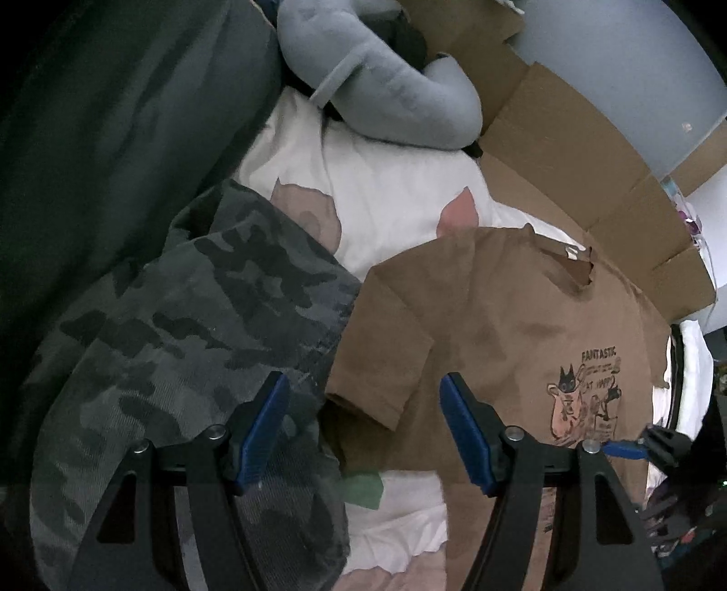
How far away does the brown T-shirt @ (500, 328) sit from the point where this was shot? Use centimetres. 29.3 cm.
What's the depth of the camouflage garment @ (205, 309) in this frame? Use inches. 6.7 in.
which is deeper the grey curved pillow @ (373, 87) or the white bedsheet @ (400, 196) The white bedsheet.
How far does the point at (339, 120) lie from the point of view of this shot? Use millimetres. 256 mm.
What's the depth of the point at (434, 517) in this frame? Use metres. 0.205 m.
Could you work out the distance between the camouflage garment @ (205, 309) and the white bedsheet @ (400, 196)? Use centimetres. 19.8 cm.
